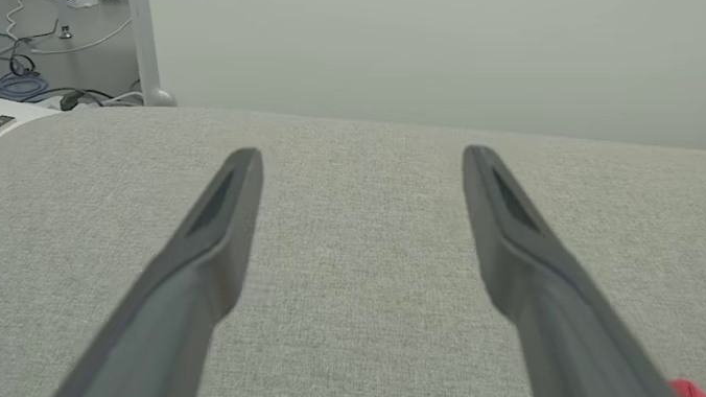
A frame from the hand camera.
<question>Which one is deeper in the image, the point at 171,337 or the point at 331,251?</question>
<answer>the point at 331,251</answer>
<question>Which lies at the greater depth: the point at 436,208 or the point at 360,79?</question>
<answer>the point at 360,79</answer>
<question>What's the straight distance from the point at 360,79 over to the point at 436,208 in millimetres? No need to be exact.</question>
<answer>approximately 373mm</answer>
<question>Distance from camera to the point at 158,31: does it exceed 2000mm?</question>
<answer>nope</answer>
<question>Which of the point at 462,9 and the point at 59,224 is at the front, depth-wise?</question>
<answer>the point at 59,224</answer>
